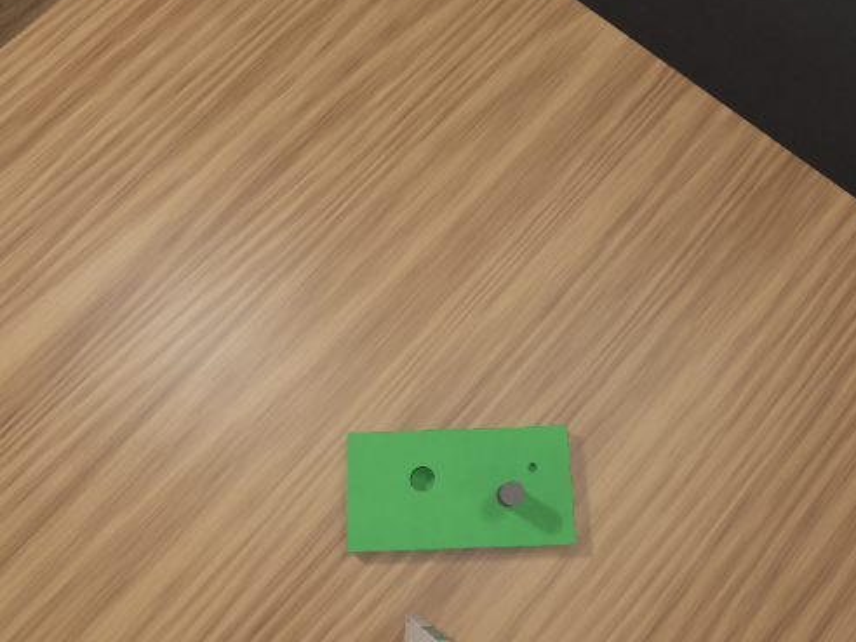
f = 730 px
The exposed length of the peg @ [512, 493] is 0.04 m.
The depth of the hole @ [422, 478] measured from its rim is 0.02 m.
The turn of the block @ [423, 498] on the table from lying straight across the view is 2 deg.
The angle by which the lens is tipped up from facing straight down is 15 deg.
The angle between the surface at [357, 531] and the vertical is 90 deg.
